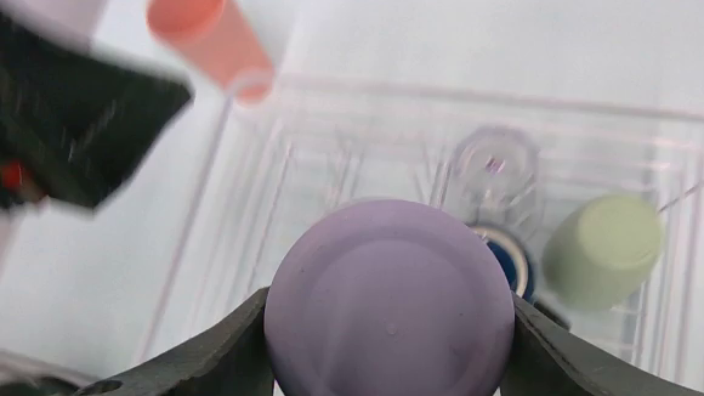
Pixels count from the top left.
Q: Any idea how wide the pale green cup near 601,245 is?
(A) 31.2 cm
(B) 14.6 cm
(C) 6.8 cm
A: C
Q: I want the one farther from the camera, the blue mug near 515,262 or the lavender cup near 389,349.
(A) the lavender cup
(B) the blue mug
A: B
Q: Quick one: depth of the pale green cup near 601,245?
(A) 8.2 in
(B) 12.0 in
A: B
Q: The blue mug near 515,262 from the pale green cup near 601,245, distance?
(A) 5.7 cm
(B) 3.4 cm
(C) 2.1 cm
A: A
